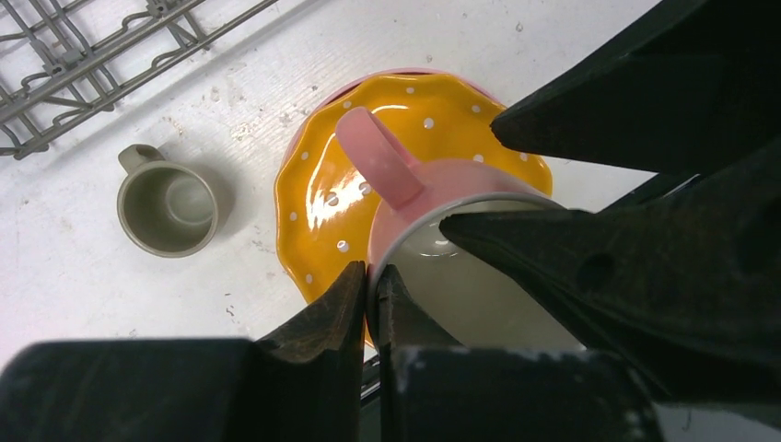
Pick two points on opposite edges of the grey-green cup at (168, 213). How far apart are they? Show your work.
True size ≈ 6.7 cm
Opposite edges: (168, 160), (168, 257)
Size in pixels = 257 - 160 = 97 px
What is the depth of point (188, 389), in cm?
3.1
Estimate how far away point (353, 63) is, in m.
0.31
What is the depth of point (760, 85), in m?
0.09
